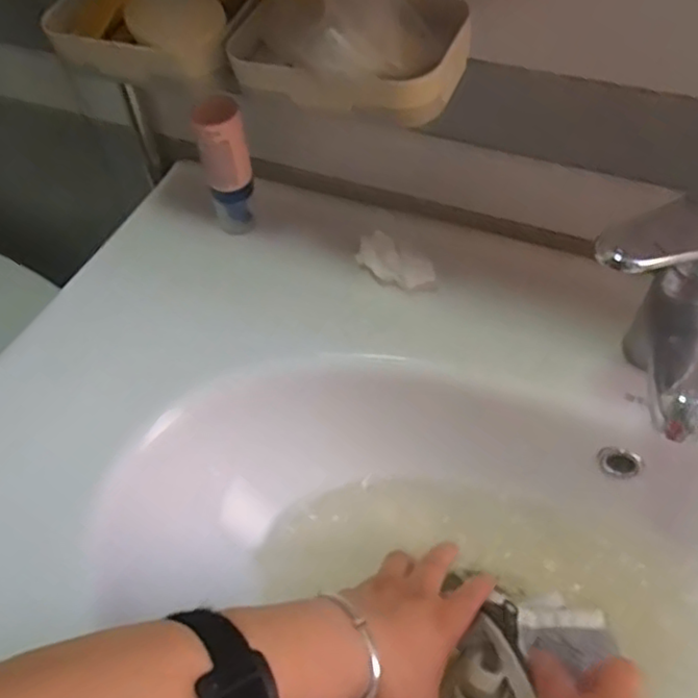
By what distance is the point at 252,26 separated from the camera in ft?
1.33

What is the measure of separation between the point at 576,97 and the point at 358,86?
0.16 meters

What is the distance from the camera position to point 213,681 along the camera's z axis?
28.7 cm

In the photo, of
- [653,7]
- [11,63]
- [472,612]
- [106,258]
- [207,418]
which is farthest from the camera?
[11,63]

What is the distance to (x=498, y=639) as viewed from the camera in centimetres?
42.1

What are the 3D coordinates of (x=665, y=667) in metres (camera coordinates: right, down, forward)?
(0.211, 0.212, 0.458)

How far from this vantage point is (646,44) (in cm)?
39.3

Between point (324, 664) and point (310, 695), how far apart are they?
15mm

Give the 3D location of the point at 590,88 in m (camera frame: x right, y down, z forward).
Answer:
(0.148, -0.160, 0.422)

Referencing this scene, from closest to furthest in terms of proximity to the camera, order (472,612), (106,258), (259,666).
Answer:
(259,666), (472,612), (106,258)

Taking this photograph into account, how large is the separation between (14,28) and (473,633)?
64.8 centimetres

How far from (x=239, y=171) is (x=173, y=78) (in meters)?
0.10

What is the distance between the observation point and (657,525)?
0.47 meters

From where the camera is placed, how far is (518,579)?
48.6 centimetres

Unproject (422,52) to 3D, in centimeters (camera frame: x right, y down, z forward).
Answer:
(3.9, -15.8, 36.7)

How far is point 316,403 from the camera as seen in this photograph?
0.50m

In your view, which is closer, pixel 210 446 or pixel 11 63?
pixel 210 446

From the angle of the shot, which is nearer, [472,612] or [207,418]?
[472,612]

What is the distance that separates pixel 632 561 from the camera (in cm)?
47.2

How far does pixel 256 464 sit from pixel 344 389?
3.27 inches

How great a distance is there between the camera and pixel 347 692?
338mm

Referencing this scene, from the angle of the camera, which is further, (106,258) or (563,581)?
(106,258)

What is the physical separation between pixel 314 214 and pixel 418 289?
115 millimetres
